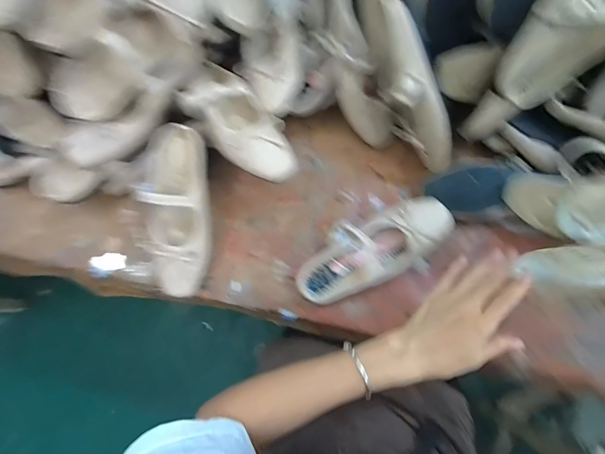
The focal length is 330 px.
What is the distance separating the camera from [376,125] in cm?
50.5

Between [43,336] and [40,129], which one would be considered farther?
[43,336]

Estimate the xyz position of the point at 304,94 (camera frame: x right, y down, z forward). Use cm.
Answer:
(0.5, -20.8, 51.3)

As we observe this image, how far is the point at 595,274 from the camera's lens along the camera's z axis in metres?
0.228

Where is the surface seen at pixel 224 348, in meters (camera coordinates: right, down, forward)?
(-0.272, 0.425, 1.150)

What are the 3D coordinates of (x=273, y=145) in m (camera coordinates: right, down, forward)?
(-0.039, -0.110, 0.445)

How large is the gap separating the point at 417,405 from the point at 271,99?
51.0cm

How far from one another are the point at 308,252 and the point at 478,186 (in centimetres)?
27.1

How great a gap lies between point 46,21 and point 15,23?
0.101ft

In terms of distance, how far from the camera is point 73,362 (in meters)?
1.305

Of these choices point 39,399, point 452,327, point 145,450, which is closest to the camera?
point 145,450

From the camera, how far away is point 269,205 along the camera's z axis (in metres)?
0.526

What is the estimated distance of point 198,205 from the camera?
1.540 feet

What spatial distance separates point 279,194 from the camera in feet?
1.736

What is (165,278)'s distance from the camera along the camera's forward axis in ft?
1.547

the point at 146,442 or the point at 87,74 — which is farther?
the point at 87,74

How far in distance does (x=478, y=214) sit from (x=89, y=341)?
1.480 m

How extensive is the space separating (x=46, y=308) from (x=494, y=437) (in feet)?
5.158

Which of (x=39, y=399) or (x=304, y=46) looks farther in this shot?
(x=39, y=399)

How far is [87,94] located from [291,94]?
10.63 inches

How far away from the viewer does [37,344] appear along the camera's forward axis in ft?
4.054

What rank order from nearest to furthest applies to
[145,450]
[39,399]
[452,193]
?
1. [145,450]
2. [452,193]
3. [39,399]

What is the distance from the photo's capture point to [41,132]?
1.640 feet
